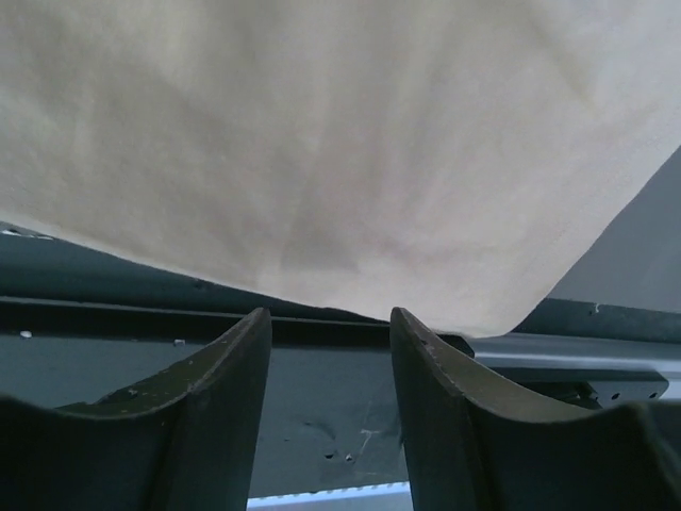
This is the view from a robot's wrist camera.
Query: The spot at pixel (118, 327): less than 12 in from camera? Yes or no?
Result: yes
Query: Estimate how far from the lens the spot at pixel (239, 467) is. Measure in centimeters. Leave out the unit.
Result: 10.0
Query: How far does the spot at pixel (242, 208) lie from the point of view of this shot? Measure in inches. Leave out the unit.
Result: 5.7
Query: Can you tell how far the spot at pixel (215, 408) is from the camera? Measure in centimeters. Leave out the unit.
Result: 7.9
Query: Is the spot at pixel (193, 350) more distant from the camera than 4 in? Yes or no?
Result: yes
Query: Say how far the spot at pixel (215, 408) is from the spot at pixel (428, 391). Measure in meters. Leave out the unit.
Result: 0.045
